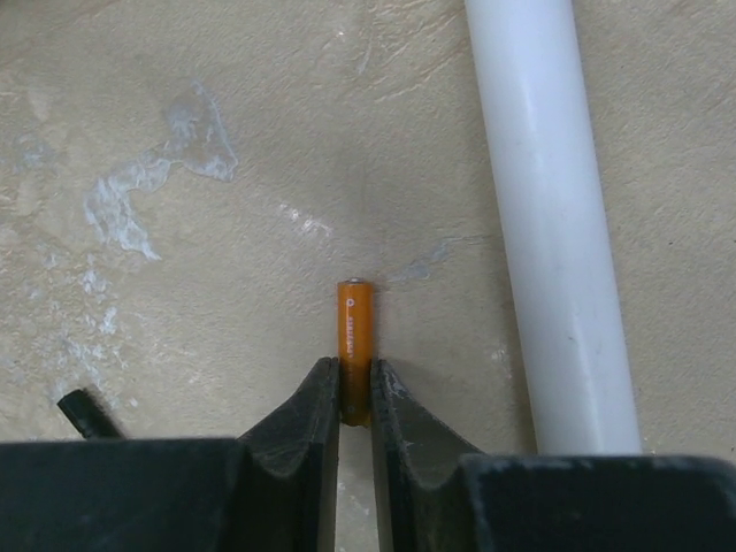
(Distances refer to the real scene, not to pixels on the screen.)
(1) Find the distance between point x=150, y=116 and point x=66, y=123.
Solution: ~3.0 centimetres
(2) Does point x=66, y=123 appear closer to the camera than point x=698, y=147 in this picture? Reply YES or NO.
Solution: NO
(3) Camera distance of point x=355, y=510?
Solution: Looks like 15.7 centimetres.
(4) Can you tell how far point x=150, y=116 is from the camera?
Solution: Close to 16.0 centimetres.
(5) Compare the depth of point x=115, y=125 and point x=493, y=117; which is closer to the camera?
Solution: Point x=493, y=117 is closer to the camera.
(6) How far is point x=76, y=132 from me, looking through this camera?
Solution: Its depth is about 16.3 centimetres.
